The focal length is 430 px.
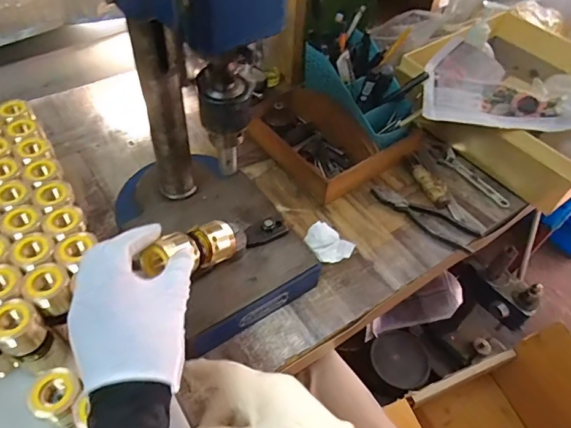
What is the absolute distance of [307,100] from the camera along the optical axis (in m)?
0.682

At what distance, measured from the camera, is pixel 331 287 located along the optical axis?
53.0 centimetres

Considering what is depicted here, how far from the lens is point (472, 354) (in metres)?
1.140

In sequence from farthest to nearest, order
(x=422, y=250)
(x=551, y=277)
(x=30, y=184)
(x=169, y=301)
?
(x=551, y=277) > (x=422, y=250) > (x=30, y=184) > (x=169, y=301)

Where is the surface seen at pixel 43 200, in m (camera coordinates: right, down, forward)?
(-0.263, -0.015, 0.466)

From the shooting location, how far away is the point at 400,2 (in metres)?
0.850

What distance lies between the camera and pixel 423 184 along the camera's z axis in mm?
633

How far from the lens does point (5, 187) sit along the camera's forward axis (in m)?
0.462

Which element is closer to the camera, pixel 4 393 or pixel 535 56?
pixel 4 393

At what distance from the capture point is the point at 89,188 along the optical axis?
1.977 ft

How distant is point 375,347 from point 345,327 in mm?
685

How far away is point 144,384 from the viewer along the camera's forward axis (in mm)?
284

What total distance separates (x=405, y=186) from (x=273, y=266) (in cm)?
26.8

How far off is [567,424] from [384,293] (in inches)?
20.95

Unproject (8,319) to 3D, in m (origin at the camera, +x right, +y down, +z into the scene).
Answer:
(-0.247, 0.094, 0.381)

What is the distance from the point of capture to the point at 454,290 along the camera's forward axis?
3.977ft

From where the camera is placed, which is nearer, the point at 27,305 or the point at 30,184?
the point at 27,305

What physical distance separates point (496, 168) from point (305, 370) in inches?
16.06

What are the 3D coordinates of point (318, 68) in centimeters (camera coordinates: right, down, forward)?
(4.8, -21.6, 63.9)

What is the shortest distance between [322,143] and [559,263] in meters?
1.232

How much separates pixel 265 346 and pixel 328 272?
4.90 inches

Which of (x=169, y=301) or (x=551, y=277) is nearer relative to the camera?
(x=169, y=301)

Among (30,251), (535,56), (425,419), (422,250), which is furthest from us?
(425,419)
